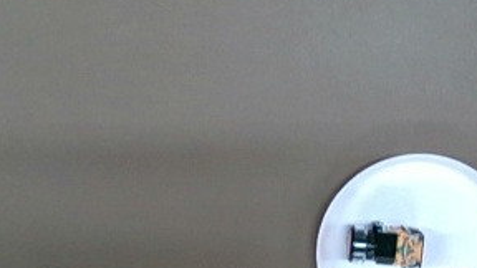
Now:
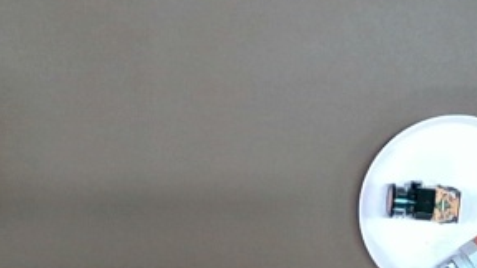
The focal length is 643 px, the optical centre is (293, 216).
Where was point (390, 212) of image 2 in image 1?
[349, 256]
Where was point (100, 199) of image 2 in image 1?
[43, 240]
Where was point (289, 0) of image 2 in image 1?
[239, 30]
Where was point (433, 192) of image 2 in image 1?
[394, 236]
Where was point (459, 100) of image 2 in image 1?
[423, 136]
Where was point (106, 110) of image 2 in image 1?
[47, 146]
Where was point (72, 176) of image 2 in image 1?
[13, 216]
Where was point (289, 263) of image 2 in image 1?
out of view
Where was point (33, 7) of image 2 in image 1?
out of view
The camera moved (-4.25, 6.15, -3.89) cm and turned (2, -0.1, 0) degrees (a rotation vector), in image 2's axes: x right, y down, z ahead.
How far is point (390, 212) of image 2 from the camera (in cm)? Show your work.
In image 1: (349, 256)
Lens distortion: small
With the camera's turn undone = (349, 256) rotated by (-2, 0.1, 0) degrees = (350, 279)
Shift in y = 279 - 212 = 67 px
Pixels from centre = 279 - 216 = 63 px
Depth = (focal length * move down - pixels from centre * move ahead) / shift = (643 * 6.15 - 63 * (-3.89)) / 67 = (3954.45 - (-245.07)) / 67 = 4199.52 / 67 = 62.7 cm
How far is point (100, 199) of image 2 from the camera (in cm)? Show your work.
In image 1: (43, 240)
Lens distortion: small
With the camera's turn undone = (43, 240) rotated by (-2, 0.1, 0) degrees = (44, 262)
Shift in y = 262 - 199 = 63 px
Pixels from centre = 262 - 216 = 46 px
Depth = (focal length * move down - pixels from centre * move ahead) / shift = (643 * 6.15 - 46 * (-3.89)) / 63 = (3954.45 - (-178.94)) / 63 = 4133.39 / 63 = 65.6 cm
